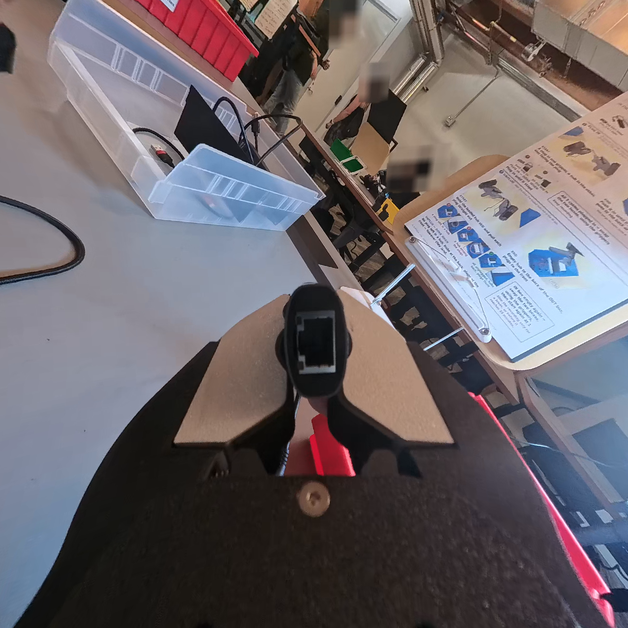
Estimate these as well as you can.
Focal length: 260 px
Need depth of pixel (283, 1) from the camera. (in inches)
~79.6 inches
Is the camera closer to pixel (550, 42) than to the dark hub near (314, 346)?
no
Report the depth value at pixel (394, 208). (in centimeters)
~208.4 centimeters
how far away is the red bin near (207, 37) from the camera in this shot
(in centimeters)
~64.6 centimeters
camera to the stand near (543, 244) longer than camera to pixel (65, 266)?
yes
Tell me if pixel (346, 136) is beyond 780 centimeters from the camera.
no
